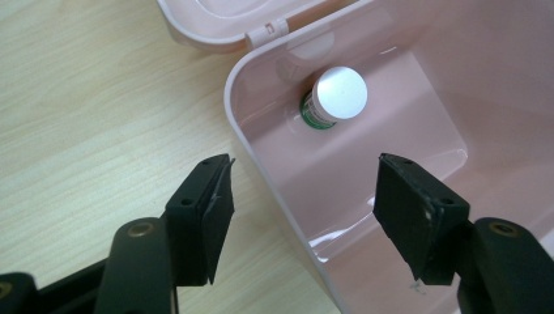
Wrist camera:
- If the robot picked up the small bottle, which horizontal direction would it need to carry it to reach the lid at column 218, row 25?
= left
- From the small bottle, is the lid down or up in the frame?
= up
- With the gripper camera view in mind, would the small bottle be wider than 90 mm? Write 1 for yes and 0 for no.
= 0
